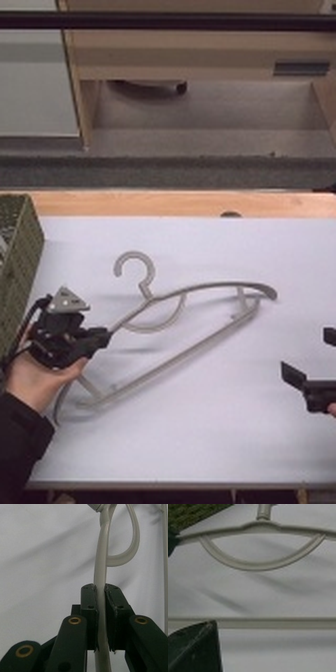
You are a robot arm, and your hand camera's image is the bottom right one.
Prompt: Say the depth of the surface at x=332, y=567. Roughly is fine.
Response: Somewhere near 35 centimeters.

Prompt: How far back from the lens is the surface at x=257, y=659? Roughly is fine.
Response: Roughly 28 centimeters from the viewpoint.

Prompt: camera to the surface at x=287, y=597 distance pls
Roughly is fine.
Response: Looks like 33 centimeters.

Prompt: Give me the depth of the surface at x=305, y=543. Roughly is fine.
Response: 40 centimeters from the camera.

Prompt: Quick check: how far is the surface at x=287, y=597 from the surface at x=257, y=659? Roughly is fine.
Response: Estimated: 8 centimeters.

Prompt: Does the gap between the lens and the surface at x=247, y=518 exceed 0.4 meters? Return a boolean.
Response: true

